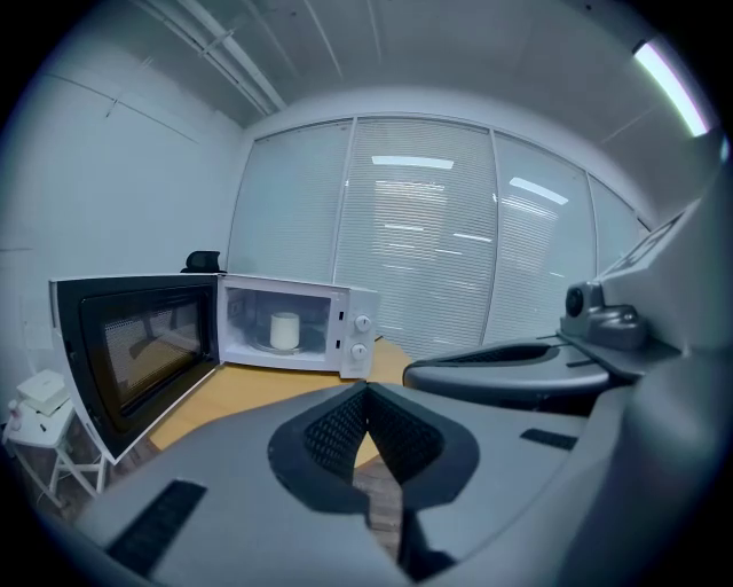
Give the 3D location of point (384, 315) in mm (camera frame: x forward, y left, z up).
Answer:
(1167, -123, -142)

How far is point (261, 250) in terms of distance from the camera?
134.7 centimetres

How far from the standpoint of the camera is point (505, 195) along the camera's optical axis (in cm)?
94.0

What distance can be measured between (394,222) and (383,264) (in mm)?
298

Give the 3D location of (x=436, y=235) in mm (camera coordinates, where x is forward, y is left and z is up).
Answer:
(1075, -473, 398)

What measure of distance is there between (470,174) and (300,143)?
57.50 inches

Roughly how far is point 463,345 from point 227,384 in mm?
1249

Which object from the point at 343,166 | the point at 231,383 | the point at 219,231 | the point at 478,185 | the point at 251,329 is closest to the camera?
the point at 231,383

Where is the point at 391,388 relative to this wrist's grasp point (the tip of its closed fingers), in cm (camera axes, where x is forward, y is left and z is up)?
(-1.5, -0.7, -0.2)

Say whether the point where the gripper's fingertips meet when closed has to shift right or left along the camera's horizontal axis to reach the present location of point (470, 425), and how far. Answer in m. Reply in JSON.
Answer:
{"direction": "right", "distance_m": 0.032}

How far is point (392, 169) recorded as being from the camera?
3.608 feet

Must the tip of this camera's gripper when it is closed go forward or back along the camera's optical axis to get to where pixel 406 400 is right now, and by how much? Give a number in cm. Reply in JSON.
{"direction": "back", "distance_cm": 3.3}

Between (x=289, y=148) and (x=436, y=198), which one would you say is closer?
(x=436, y=198)

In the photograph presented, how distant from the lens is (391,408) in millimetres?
78

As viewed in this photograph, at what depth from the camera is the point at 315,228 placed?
1.229 metres

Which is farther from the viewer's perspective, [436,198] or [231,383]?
[436,198]

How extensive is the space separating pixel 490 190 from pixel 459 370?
1452 millimetres

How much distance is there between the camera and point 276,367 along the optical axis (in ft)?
1.425

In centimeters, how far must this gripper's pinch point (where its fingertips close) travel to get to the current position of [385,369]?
51.1

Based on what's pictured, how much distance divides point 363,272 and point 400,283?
26.2cm

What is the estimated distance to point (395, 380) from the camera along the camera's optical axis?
506 mm

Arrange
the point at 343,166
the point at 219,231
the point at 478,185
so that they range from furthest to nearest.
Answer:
the point at 219,231 > the point at 343,166 > the point at 478,185

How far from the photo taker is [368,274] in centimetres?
117.7

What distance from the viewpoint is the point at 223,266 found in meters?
1.424

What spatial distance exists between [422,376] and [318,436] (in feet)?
0.197

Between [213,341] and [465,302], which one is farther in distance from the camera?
[465,302]

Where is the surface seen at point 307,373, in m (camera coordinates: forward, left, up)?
(0.466, 0.171, -0.228)
